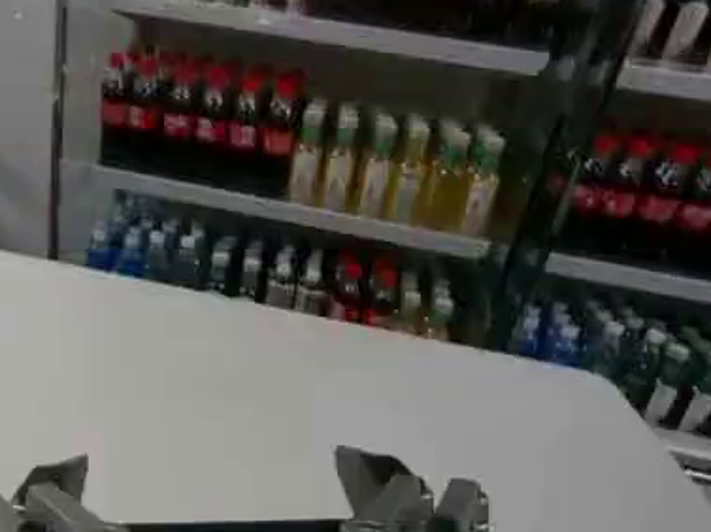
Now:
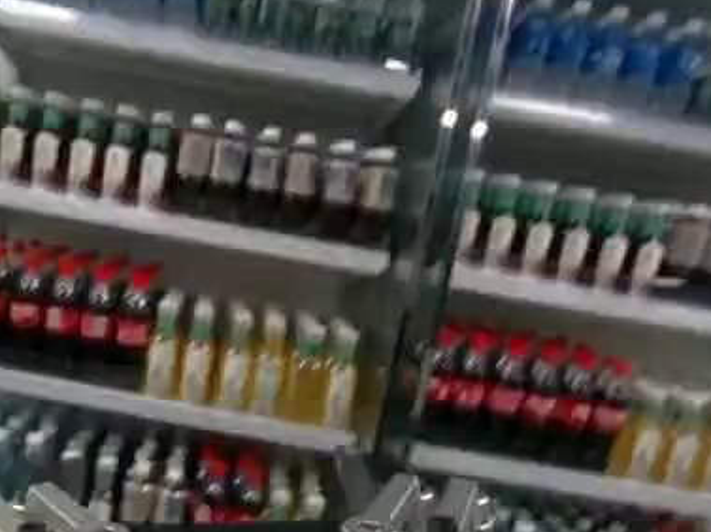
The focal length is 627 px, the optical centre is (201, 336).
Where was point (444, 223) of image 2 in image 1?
[620, 15]
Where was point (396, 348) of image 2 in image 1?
[546, 154]
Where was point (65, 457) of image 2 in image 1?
[214, 258]
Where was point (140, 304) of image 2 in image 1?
[286, 113]
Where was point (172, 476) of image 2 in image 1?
[311, 276]
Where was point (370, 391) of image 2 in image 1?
[511, 199]
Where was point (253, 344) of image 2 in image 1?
[395, 152]
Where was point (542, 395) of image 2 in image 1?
[701, 205]
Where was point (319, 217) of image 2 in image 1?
[476, 14]
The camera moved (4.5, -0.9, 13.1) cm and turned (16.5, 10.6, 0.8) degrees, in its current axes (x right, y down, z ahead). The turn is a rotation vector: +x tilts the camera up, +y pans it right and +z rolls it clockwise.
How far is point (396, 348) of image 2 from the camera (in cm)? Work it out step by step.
Same point in image 1: (546, 154)
Lens distortion: small
Without the rotation = (546, 154) rotated by (-16.5, -10.6, -0.8) degrees = (396, 343)
Disparity in y = 343 - 348 = -5 px, too small to triangulate
Depth ≈ 111.4 cm
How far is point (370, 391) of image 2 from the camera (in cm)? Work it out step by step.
Same point in image 1: (511, 199)
Lens distortion: small
Without the rotation = (511, 199) rotated by (-16.5, -10.6, -0.8) degrees = (372, 382)
Disparity in y = 382 - 391 = -9 px, too small to triangulate
Depth ≈ 119.5 cm
